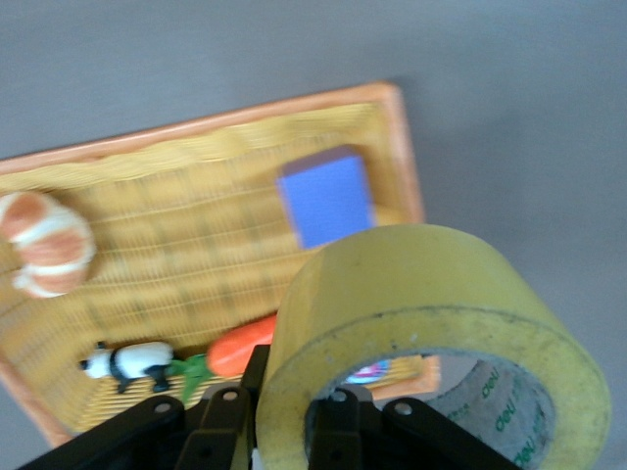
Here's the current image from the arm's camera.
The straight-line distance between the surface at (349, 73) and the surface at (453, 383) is 14 inches.
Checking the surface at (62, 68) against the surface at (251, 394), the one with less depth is the surface at (251, 394).
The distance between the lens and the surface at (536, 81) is 13 inches.
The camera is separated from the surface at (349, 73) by 13 inches.
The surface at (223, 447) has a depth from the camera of 3 inches.
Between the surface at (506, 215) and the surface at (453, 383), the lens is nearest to the surface at (506, 215).
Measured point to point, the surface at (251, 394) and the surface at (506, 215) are 13 inches apart.
